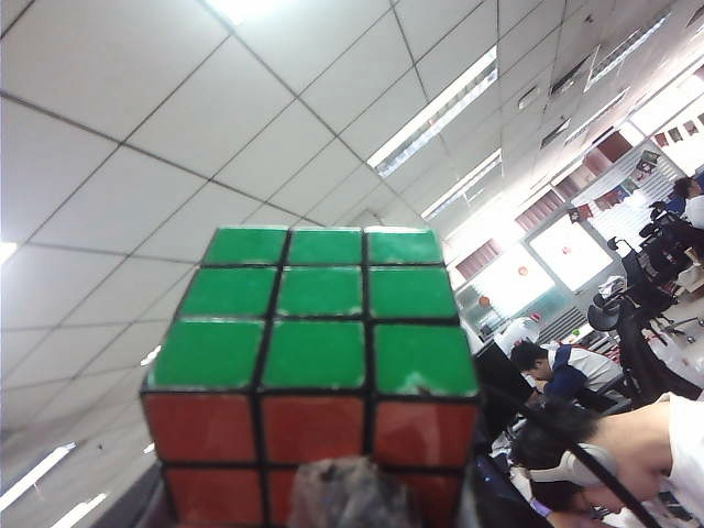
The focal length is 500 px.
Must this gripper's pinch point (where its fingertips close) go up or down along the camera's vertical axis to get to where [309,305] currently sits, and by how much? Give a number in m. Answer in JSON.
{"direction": "up", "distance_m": 0.030}

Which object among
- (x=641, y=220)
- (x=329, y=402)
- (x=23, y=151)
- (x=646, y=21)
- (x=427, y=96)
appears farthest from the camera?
(x=641, y=220)

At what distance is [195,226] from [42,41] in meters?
1.466

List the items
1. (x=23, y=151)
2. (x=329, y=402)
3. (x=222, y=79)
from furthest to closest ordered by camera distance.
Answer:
(x=222, y=79)
(x=23, y=151)
(x=329, y=402)

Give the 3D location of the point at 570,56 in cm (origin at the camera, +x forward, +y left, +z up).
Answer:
(407.5, -169.5, 169.5)

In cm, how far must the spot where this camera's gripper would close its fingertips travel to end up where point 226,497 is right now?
1.7

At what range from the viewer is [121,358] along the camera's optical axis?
3768mm

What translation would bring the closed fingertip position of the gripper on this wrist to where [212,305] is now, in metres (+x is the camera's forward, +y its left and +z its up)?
(0.007, 0.021, 0.030)

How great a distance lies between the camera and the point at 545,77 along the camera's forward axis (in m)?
4.140

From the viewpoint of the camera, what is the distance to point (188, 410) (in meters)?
0.086

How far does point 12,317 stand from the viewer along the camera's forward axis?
253.4cm

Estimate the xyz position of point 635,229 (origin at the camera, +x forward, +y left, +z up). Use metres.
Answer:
(6.167, -3.362, 0.443)

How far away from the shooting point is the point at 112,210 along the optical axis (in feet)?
7.596

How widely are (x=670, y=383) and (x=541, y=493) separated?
1979 millimetres

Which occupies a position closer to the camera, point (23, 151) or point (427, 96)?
point (23, 151)

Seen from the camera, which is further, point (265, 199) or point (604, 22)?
point (604, 22)

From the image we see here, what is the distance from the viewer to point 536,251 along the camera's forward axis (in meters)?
6.474

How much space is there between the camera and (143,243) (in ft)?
8.868

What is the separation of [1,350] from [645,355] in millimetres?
3457

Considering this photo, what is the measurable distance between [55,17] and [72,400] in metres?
3.285

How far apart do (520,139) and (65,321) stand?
4343 mm

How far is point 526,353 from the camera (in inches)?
126.73

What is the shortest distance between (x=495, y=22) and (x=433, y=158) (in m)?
1.379

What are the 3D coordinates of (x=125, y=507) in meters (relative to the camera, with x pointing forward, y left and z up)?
(0.081, 0.038, -0.039)

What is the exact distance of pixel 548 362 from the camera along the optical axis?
3.176 m

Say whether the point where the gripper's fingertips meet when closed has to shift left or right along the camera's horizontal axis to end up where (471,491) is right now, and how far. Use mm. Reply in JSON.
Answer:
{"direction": "right", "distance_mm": 28}

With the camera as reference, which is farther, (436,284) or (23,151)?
(23,151)
